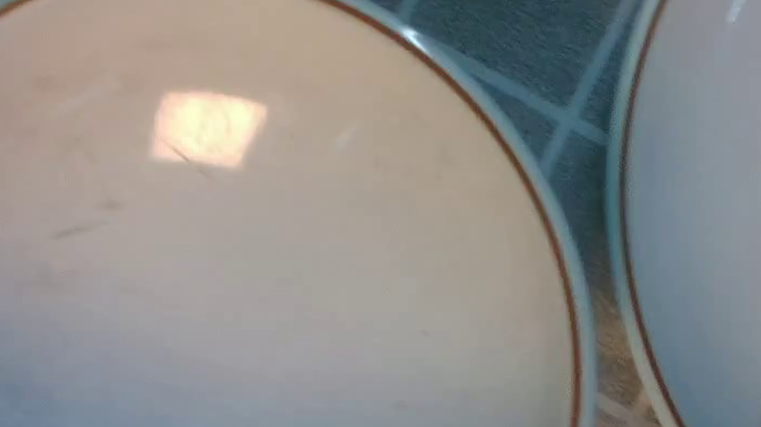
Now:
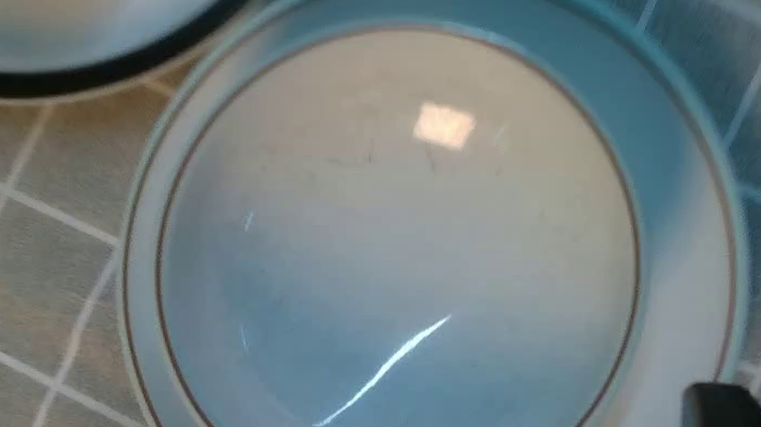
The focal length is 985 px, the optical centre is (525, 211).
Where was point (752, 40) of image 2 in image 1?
out of view
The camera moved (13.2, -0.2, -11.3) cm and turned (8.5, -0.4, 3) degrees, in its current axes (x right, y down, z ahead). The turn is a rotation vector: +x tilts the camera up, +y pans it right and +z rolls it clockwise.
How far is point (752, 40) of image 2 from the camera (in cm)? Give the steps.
Match in image 1: out of view, so can't triangulate
Estimated depth ≈ 30.5 cm
